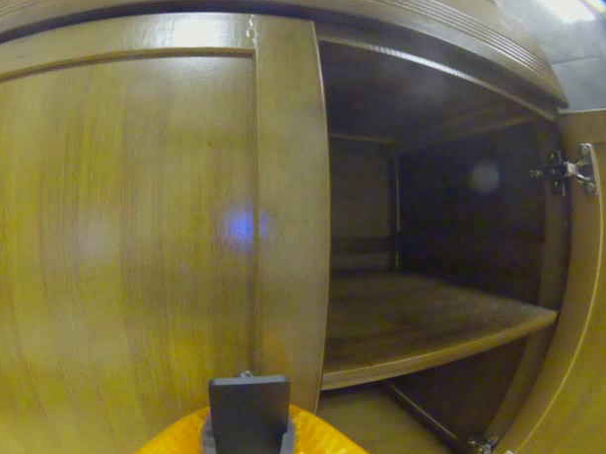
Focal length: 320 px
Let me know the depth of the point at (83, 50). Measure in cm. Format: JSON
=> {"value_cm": 9.4}
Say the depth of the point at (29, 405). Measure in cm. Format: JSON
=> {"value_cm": 8.4}
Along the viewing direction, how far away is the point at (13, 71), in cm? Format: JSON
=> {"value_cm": 8.2}
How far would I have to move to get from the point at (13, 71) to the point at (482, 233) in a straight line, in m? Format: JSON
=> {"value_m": 0.470}
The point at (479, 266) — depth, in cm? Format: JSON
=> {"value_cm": 36.8}
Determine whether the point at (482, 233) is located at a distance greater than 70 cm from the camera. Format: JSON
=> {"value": false}
